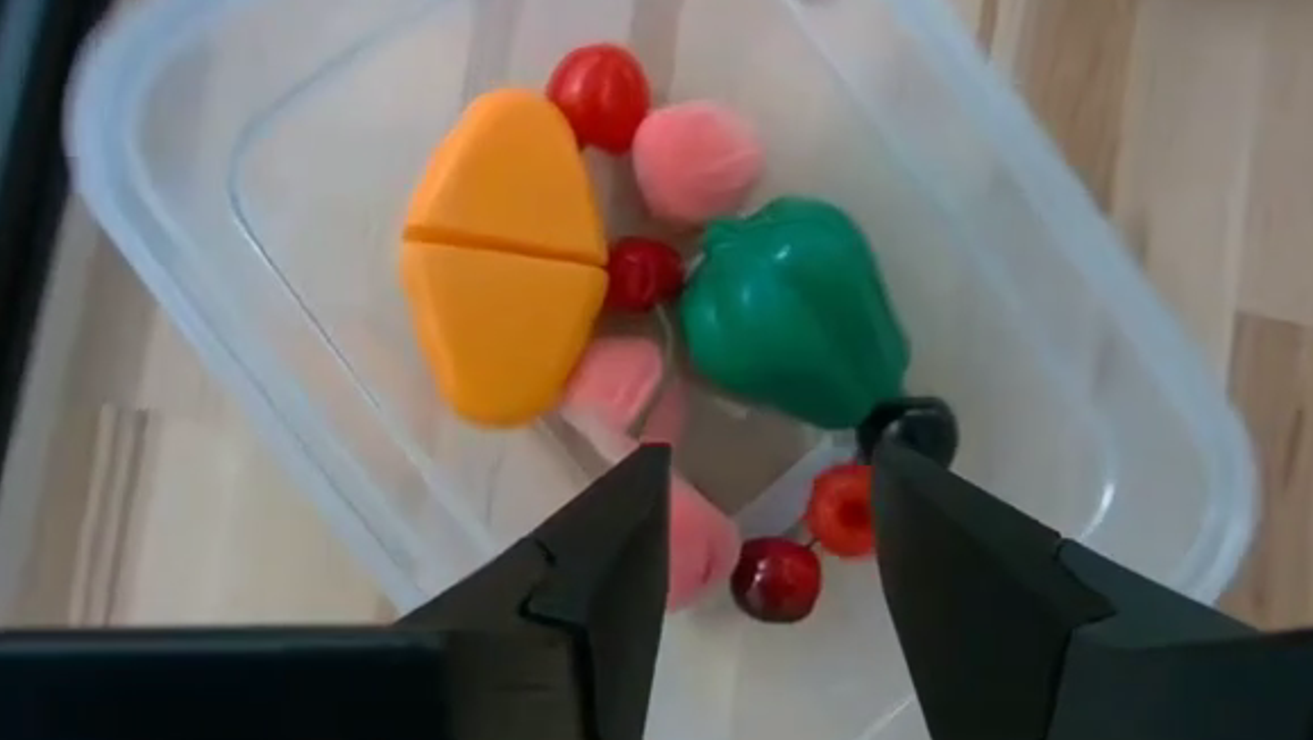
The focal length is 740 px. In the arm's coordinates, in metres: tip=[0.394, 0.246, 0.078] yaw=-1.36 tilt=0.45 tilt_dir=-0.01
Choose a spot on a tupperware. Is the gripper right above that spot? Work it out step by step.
Tupperware: pixel (168, 280)
Going straight down, the gripper lands at: (721, 456)
Gap right in the image ~ -0.142 m
Gap up in the image ~ 0.045 m
Image right, in the arm's axes = (cos(yaw), sin(yaw)) = (cos(-1.36), sin(-1.36)) = (0.209, -0.978)
Image up, in the arm's axes = (-sin(yaw), cos(yaw)) = (0.978, 0.209)
Move = gap right * image right + gap up * image up = -0.142 * (0.209, -0.978) + 0.045 * (0.978, 0.209) = (0.014, 0.148) m
Goal = tip + move = (0.394, 0.246) + (0.014, 0.148) = (0.408, 0.394) m
Distance to move = sqrt(0.014**2 + 0.148**2) = 0.149 m
Lined up (within 0.02 m)? 0.149 >= 0.02, so no
